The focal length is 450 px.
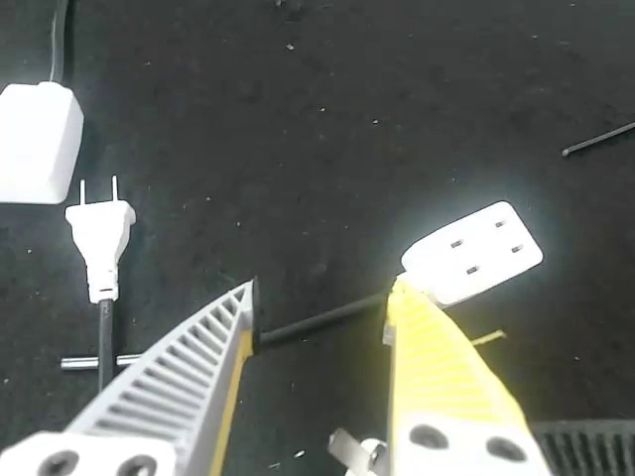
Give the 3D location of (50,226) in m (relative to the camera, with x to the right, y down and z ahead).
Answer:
(-0.109, -0.002, 0.193)

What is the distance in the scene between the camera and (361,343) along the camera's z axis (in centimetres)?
18.2

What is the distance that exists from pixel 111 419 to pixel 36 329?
11.7cm

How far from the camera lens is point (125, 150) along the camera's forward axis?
0.21 m

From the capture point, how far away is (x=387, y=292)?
0.19 metres

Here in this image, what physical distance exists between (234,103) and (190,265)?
91 millimetres

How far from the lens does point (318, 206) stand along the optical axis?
209mm

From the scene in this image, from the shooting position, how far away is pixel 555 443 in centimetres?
10.8

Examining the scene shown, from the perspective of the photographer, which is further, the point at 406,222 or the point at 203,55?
the point at 203,55

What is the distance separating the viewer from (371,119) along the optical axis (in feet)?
0.77

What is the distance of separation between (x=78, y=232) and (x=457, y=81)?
0.678ft

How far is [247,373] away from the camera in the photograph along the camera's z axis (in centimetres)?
17.3

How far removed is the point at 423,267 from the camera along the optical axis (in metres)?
0.18

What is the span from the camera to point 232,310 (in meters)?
0.12

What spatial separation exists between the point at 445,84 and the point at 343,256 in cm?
12.2

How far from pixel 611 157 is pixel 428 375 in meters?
0.21

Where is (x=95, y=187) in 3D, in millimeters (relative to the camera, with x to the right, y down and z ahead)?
(-94, -20, 203)

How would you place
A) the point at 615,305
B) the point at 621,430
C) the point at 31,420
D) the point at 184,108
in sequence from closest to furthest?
the point at 621,430, the point at 31,420, the point at 615,305, the point at 184,108

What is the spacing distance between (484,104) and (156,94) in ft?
0.57

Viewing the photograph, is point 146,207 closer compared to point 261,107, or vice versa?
point 146,207

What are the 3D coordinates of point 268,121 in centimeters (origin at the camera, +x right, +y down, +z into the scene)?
(-1.9, -5.6, 22.9)

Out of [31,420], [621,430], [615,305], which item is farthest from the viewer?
[615,305]
